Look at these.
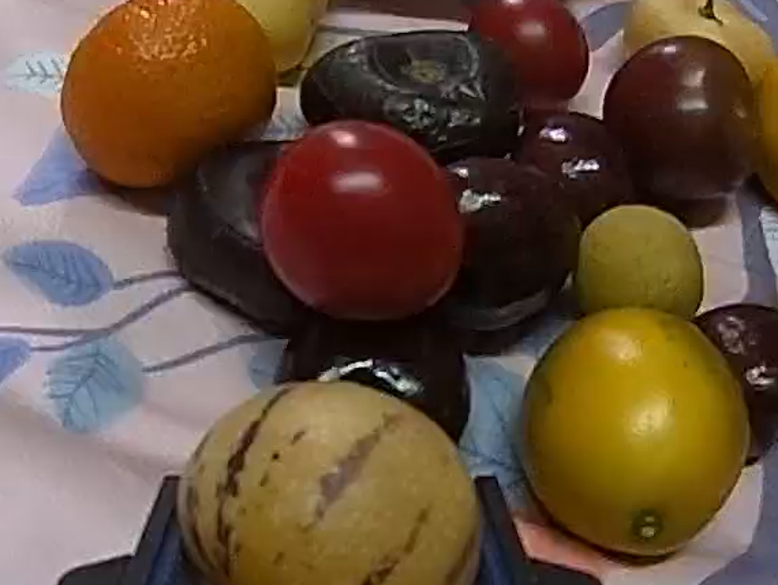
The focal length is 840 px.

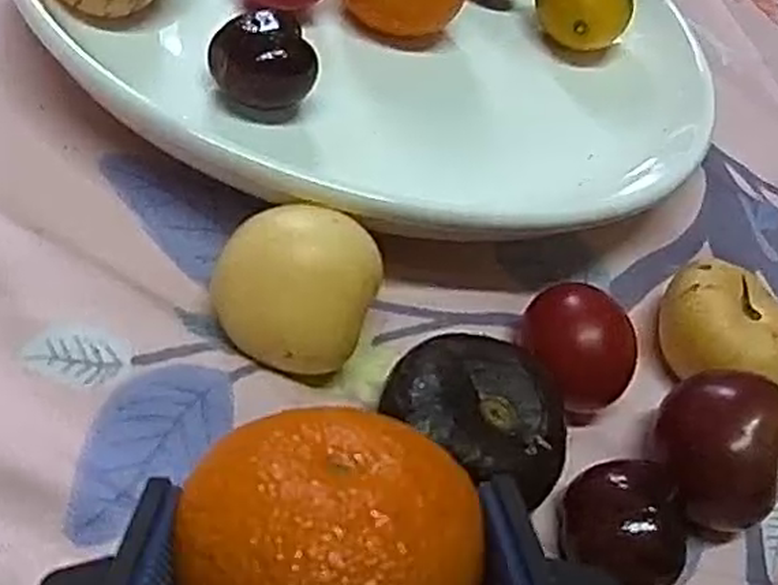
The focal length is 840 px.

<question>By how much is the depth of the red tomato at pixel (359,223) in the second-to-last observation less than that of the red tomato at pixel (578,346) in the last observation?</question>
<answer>75 mm</answer>
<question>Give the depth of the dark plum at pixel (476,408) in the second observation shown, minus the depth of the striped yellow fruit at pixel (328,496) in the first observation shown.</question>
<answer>84 mm</answer>
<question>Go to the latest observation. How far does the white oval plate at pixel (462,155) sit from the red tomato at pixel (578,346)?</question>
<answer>85 mm</answer>
